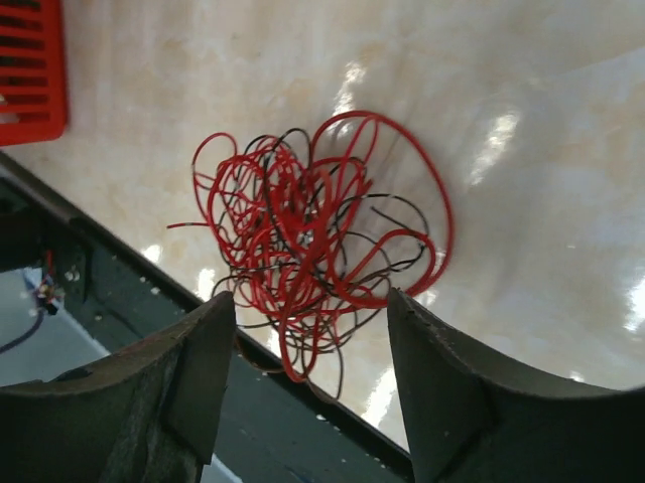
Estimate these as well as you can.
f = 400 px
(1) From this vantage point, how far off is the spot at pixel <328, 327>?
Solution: 0.247 meters
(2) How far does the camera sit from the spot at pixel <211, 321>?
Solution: 0.113 meters
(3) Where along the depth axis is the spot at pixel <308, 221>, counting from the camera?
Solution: 0.212 meters
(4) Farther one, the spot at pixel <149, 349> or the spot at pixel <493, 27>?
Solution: The spot at pixel <493, 27>
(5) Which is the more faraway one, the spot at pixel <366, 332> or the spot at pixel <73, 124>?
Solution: The spot at pixel <73, 124>
